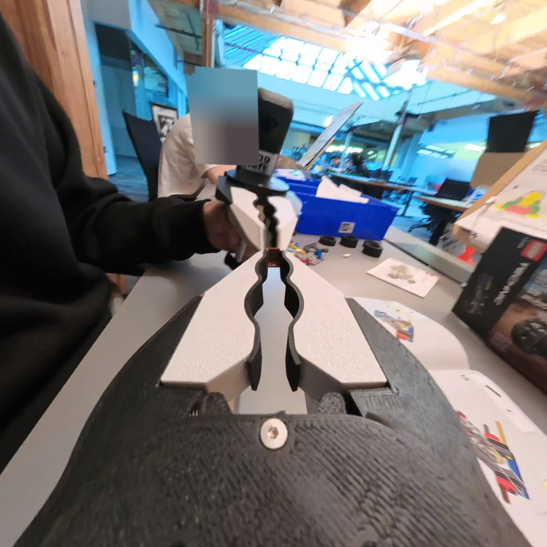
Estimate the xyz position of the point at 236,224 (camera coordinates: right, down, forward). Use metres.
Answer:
(-0.032, -0.042, 0.198)

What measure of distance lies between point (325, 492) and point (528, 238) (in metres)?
0.373

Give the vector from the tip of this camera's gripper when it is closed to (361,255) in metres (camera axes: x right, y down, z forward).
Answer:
(0.206, -0.027, 0.384)

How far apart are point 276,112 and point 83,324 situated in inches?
11.18

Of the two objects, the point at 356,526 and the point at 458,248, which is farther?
the point at 458,248

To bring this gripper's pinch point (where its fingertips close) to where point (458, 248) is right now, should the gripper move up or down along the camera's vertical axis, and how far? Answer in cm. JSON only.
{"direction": "up", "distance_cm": 26.0}

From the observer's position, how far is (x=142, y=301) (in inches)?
10.57

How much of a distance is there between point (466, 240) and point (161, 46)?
22.442 feet

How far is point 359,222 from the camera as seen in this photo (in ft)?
2.084

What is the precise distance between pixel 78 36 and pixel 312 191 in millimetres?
781

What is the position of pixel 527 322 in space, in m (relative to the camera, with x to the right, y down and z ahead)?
(0.285, 0.055, 0.257)

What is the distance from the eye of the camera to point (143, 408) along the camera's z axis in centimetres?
5.7

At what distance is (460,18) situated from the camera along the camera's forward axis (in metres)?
3.697

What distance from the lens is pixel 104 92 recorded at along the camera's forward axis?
4.058 meters

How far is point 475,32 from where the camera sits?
156.00 inches

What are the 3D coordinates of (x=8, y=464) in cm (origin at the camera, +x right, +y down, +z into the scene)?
(-14.7, 10.6, 12.7)

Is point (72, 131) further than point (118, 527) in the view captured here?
Yes

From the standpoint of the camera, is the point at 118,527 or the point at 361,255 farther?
the point at 361,255

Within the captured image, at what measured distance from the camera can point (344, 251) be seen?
548mm

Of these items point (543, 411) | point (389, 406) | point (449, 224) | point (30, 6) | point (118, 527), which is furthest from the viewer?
point (449, 224)

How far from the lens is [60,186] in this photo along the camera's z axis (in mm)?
272

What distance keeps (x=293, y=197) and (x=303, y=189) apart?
543 mm

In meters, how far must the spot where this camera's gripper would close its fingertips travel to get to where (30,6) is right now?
0.884

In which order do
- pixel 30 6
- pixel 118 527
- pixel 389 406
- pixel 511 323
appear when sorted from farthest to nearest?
pixel 30 6 > pixel 511 323 > pixel 389 406 > pixel 118 527

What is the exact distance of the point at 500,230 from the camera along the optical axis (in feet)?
0.979

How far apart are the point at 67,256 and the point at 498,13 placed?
6377 mm

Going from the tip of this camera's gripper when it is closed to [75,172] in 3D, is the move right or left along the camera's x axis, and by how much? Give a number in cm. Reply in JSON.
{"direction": "left", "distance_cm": 24.4}
